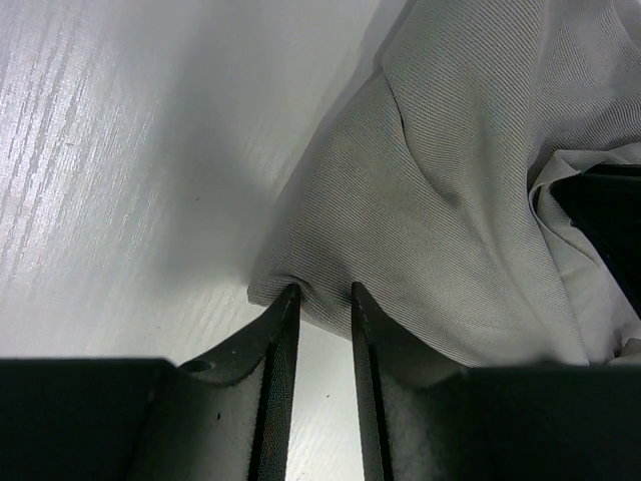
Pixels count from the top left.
Quick one: lateral offset from the jaws to the fabric near (413, 207)?
Right: 1.5 in
how much further forward from fingertips to the fabric near (413, 207)
1.5 in
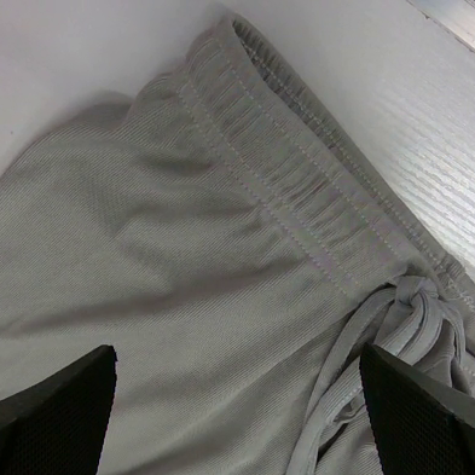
Quick one: lateral offset from the jaws to the knotted drawstring near (411, 325)?
Right: 2.7 in
how much further forward from fingertips to the knotted drawstring near (411, 325)
1.2 in
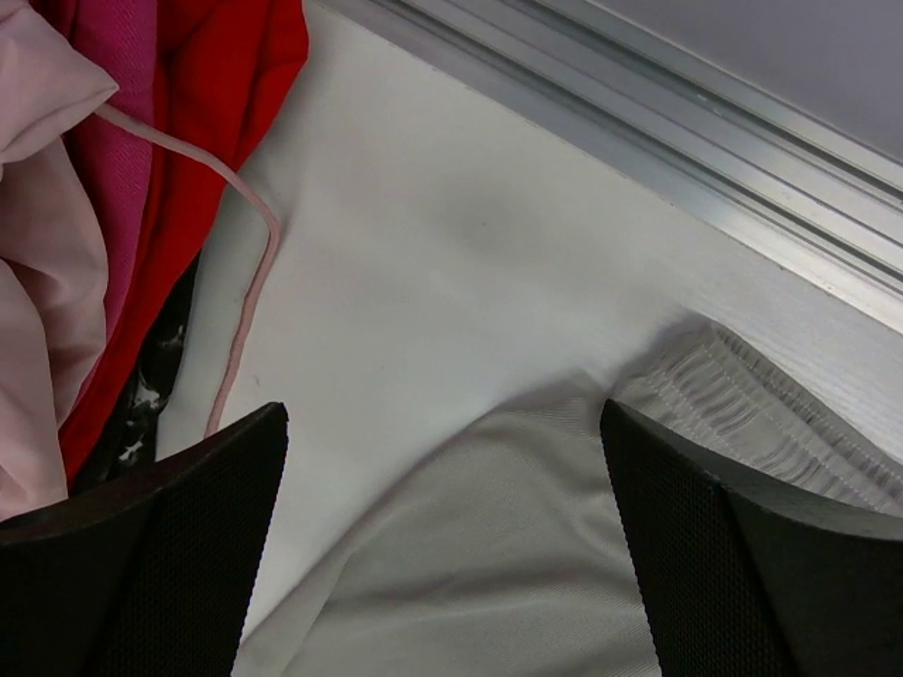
Quick one: lateral offset from the jaws to the pink drawstring?
Left: 4.2 in
how much further forward from fingertips to the fabric near (230, 59)
5.7 in
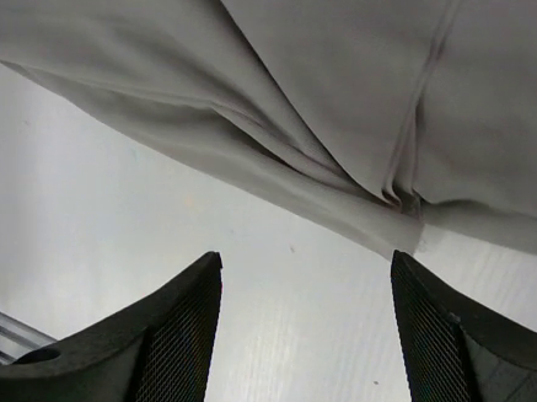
Quick one: lateral offset from the jaws to the fabric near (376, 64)?
Right: 1.3 in
how much further forward from fingertips to the fabric
4.2 in
